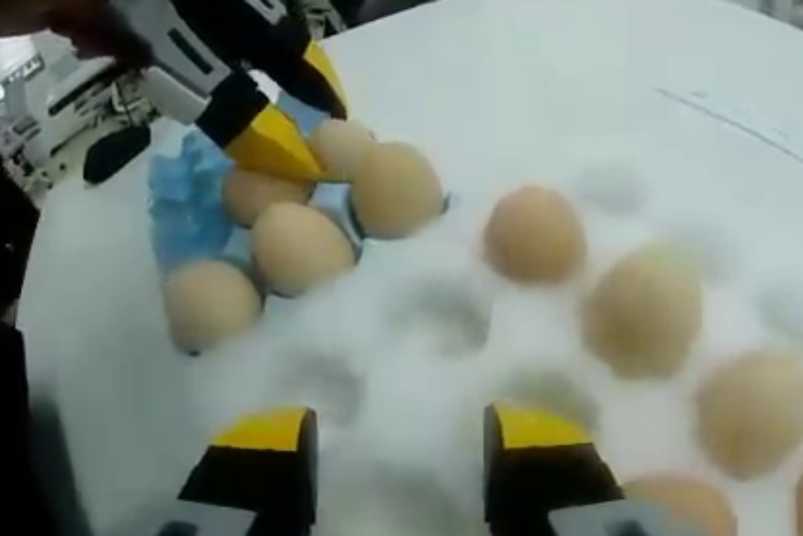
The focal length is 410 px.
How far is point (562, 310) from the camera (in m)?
0.132
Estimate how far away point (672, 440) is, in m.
0.088
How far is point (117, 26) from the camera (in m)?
0.120
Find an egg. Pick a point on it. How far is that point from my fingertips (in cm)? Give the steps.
Where the fingertips would meet: pixel (434, 385), depth ≈ 12.8 cm
Egg: pixel (300, 248), depth ≈ 16.3 cm
Forward = object depth − fingertip depth = 16.3 − 12.8 = 3.5 cm
Right of the fingertips ≈ -5.2 cm
Down from the fingertips ≈ -4.3 cm
Distance = √(forward² + right² + down²) = √(3.5² + (-5.2)² + (-4.3)²) = 7.6 cm
